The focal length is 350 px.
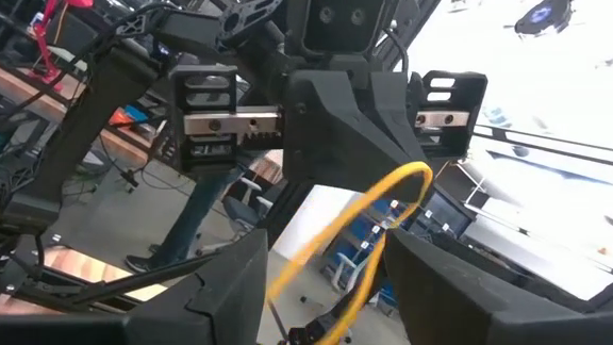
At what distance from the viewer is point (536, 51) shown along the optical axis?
248.7 cm

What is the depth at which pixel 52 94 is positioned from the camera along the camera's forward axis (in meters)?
1.577

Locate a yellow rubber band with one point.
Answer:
(382, 204)

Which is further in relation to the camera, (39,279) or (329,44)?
(39,279)

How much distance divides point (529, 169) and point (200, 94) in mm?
4494

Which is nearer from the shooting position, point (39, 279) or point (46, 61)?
point (39, 279)

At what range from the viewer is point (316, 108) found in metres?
0.168

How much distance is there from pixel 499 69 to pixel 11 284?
3.247 metres

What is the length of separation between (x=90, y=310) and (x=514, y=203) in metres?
4.591

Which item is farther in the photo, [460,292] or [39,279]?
[39,279]

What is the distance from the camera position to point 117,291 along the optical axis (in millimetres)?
576

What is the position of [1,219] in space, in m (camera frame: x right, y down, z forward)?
(-0.423, 0.066, 0.462)

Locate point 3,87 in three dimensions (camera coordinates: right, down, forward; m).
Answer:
(-1.288, -0.360, 1.432)

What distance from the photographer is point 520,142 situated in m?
2.868

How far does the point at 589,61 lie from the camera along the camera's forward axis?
2195 millimetres

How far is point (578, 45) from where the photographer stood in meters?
2.225

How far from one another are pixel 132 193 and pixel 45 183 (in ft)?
10.600

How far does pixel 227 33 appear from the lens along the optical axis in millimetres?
303
